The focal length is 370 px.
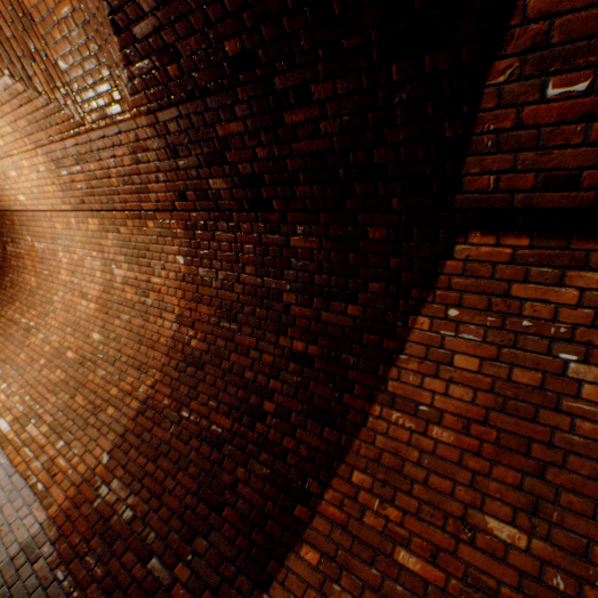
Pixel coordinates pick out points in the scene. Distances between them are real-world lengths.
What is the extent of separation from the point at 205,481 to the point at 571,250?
9.79 ft

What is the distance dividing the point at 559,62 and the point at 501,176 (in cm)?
46

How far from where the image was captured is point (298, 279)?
115 inches

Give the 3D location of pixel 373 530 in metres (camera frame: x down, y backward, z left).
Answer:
(1.44, -2.24, -0.47)

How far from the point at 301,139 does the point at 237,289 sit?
158cm

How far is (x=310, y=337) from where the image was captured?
9.50 feet

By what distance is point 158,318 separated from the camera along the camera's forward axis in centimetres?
425

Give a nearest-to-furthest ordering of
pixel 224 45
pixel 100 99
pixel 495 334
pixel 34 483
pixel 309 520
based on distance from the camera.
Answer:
pixel 495 334
pixel 224 45
pixel 309 520
pixel 100 99
pixel 34 483

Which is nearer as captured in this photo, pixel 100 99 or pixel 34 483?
pixel 100 99

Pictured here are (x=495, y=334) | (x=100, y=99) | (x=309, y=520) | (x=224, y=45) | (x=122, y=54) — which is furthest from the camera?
(x=100, y=99)

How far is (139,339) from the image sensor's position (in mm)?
4384

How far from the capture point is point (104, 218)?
4.80 metres

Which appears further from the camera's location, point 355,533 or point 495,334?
point 355,533

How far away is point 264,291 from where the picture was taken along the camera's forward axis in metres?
3.20

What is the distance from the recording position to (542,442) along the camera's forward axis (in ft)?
6.28

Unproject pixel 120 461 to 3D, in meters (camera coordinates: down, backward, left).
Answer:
(1.58, -3.50, 1.73)

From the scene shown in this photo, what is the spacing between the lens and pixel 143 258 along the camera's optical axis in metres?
4.44

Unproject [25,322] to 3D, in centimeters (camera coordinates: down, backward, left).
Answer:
(42, -647, 484)

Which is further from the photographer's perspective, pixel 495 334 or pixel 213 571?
pixel 213 571

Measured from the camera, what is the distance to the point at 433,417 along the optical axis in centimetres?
227

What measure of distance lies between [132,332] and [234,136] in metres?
2.97

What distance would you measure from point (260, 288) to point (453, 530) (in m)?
2.21

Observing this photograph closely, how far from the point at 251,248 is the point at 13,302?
260 inches
